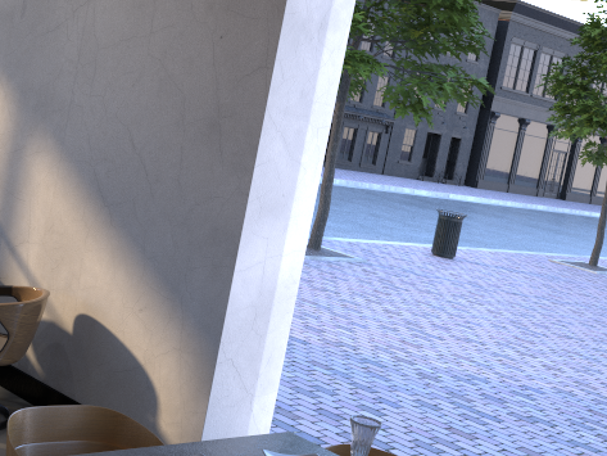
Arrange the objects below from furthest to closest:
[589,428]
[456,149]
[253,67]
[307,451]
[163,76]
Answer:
[456,149], [589,428], [163,76], [253,67], [307,451]

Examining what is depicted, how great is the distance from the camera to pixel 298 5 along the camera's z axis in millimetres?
5634

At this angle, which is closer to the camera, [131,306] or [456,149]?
[131,306]

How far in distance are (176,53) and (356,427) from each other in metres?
3.66

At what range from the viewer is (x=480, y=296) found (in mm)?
15709

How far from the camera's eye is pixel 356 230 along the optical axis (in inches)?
877

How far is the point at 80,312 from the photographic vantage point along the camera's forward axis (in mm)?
6552

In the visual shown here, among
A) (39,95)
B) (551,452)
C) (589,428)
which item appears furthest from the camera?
(589,428)

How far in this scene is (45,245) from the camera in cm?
682

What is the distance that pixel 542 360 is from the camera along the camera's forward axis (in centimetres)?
1187

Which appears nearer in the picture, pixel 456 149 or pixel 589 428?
pixel 589 428

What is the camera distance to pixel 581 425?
368 inches

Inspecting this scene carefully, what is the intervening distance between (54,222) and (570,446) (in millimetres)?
4272

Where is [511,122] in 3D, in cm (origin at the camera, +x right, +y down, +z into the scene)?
(890, -452, 4887)

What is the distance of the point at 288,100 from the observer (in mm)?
5730

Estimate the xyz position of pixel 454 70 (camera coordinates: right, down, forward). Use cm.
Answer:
(228, -239, 1717)

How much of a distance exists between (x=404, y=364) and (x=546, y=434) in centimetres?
181

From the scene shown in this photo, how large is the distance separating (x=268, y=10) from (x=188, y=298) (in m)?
1.54

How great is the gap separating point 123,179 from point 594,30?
1670cm

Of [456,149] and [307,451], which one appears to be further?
[456,149]

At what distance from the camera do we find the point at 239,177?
5.73 m

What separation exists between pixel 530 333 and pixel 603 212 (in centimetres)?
987

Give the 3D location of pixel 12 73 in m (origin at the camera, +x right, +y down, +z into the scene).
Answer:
(-1.86, -0.98, 7.18)
